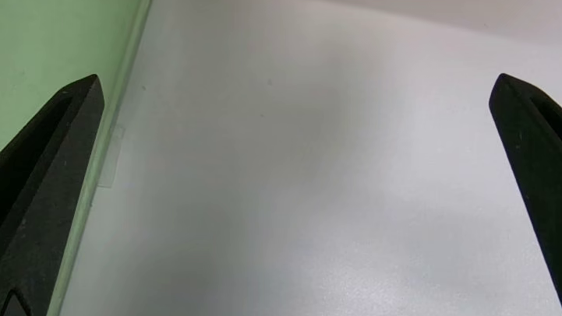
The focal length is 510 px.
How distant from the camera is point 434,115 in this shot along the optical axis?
249 mm

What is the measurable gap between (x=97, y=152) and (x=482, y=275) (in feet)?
0.620

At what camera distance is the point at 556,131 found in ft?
0.327

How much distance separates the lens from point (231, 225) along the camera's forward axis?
0.792ft

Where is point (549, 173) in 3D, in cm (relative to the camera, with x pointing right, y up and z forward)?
(4.9, -0.3, 9.6)

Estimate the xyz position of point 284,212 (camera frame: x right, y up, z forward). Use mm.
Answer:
(1, -25, 242)

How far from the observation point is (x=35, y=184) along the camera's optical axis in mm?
81

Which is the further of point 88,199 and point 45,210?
point 88,199

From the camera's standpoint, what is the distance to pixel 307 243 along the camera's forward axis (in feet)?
0.791

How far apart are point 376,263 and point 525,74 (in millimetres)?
118

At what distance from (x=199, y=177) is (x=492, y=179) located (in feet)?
0.456

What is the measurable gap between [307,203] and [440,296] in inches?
2.86

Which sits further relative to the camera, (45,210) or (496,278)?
(496,278)

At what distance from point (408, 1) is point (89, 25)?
16.4cm

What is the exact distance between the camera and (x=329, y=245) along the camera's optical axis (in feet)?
0.791

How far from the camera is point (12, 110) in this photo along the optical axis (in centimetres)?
24.3

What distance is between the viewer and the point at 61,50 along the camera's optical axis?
247mm

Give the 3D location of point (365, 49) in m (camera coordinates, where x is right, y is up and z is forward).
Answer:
(0.042, 0.055, 0.252)

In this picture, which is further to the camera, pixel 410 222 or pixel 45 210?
pixel 410 222

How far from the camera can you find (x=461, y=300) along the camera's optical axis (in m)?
0.240

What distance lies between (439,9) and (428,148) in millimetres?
71
